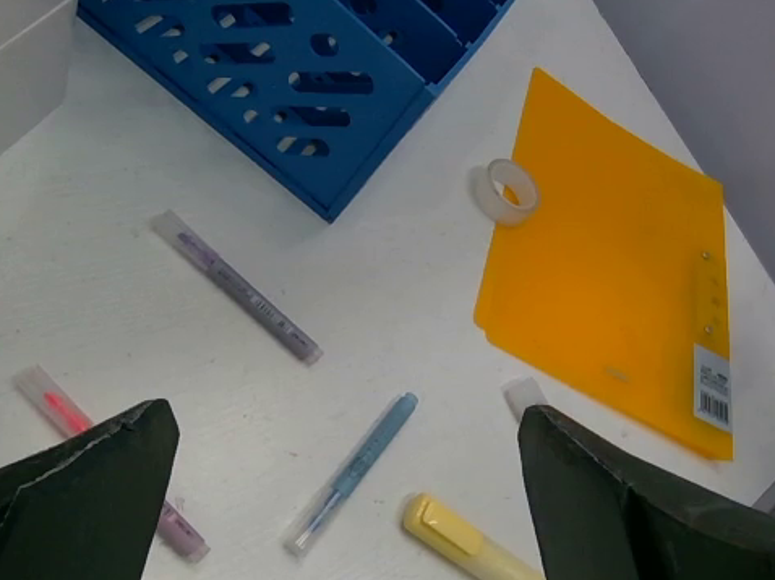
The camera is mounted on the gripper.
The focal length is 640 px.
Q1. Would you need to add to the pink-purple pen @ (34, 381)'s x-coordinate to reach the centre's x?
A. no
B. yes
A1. B

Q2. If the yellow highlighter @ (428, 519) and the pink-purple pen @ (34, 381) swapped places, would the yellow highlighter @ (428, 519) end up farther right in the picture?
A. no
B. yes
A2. A

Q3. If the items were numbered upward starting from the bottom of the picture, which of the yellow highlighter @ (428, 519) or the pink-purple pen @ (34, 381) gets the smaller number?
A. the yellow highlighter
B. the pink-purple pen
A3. A

